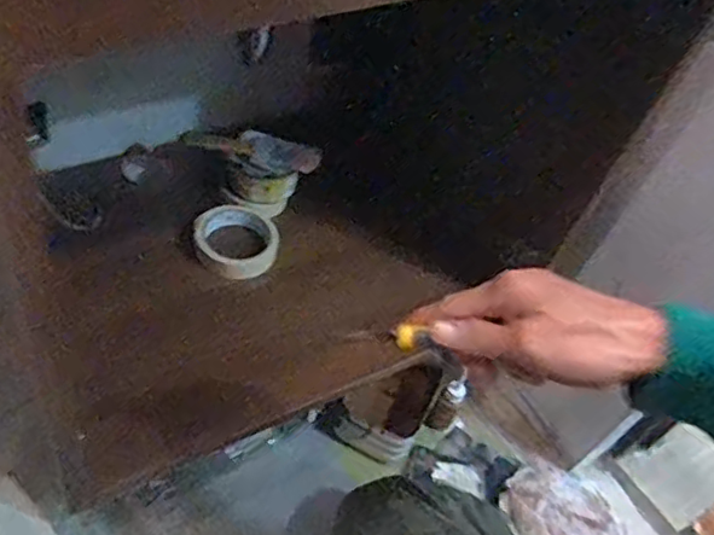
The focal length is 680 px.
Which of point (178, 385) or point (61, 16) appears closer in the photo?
point (61, 16)

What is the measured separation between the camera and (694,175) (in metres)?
0.748

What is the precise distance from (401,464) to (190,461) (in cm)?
28.5

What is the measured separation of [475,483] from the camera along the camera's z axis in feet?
3.194

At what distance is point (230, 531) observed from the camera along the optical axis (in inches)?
33.04

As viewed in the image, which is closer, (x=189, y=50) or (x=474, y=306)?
(x=474, y=306)

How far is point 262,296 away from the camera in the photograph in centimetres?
89.8

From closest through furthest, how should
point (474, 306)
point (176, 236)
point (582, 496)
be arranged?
point (474, 306) → point (176, 236) → point (582, 496)

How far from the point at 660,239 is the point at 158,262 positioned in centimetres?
58.3

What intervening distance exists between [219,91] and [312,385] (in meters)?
0.407

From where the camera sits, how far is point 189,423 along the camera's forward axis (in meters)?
0.859

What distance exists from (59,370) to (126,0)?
457mm

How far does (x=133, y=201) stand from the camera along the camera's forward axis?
0.828 m

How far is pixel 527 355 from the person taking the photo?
421 millimetres

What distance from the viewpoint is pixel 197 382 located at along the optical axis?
86.8cm

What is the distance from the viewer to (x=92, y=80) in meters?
0.753

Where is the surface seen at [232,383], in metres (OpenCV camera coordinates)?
(-0.168, 0.152, 0.882)

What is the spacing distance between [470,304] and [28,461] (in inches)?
24.06

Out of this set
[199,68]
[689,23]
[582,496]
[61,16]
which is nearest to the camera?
[689,23]

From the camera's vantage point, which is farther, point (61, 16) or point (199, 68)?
point (199, 68)

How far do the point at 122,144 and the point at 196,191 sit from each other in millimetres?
109

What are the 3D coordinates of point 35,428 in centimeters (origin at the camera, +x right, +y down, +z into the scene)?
(-39.9, 20.0, 79.0)

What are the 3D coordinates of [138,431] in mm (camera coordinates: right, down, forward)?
(-282, 210, 837)
